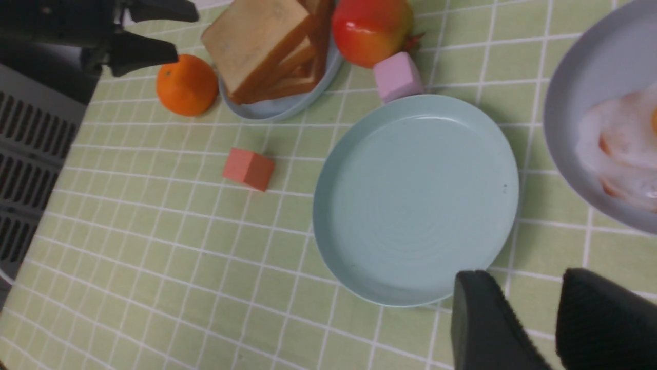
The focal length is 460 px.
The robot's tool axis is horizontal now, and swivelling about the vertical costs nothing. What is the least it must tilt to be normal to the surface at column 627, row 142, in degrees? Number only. 89
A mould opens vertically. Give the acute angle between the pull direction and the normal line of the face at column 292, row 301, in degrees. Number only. 0
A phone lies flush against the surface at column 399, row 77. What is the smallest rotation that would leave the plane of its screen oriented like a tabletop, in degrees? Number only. 4
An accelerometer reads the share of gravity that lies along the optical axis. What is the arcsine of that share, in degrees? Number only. 50
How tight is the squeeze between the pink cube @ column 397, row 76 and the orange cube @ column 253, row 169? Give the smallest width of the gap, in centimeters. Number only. 15
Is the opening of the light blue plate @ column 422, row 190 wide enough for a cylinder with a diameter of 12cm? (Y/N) Y
